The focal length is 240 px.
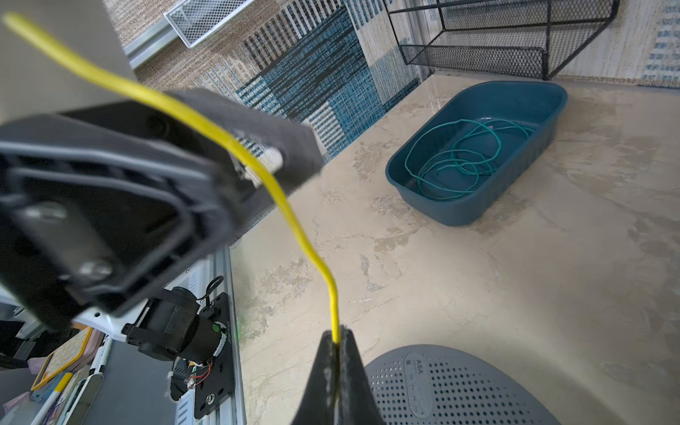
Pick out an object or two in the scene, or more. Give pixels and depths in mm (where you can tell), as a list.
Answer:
- thin yellow cable [294,220]
- green cable [460,161]
- teal bin [490,190]: 311 mm

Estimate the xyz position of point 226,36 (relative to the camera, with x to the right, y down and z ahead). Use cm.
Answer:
(-23.7, -34.5, 49.6)

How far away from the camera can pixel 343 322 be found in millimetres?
351

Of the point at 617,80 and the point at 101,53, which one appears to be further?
the point at 617,80

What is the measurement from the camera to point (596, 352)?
219 mm

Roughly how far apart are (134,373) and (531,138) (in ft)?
2.647

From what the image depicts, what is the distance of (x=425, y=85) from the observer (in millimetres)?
636

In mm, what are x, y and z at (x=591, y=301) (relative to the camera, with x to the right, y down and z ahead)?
(246, 82, 239)

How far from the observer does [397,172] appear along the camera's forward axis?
1.385ft

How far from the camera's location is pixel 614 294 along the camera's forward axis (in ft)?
0.771

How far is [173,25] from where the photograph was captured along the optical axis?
0.409 metres

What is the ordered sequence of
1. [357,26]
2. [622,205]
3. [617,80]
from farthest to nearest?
[357,26], [617,80], [622,205]

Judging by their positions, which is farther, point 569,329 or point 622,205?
point 622,205

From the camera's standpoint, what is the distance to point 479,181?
1.234 feet

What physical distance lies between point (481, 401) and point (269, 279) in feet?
1.271

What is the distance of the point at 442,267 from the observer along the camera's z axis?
1.081 feet

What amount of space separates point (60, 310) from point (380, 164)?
1.639 ft

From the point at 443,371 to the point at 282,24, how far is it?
0.643m
